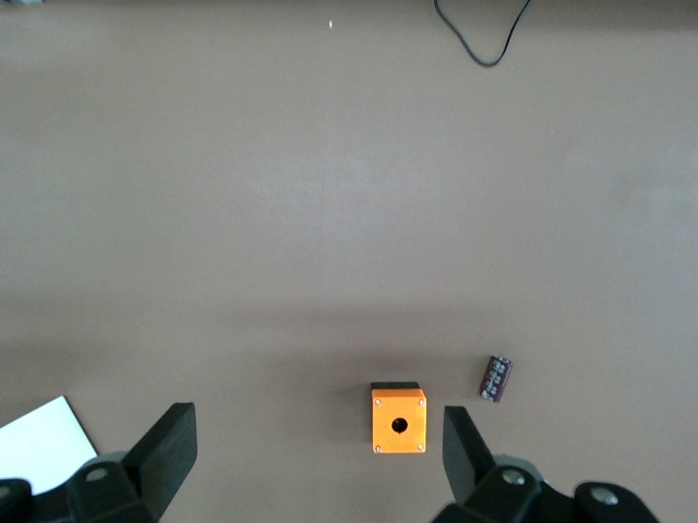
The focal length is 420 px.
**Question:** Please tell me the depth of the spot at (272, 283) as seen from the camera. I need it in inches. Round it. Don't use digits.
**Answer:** Twenty-four inches

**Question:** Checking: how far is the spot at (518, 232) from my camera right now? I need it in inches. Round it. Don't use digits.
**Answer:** Twenty-four inches

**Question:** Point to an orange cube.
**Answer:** (398, 421)

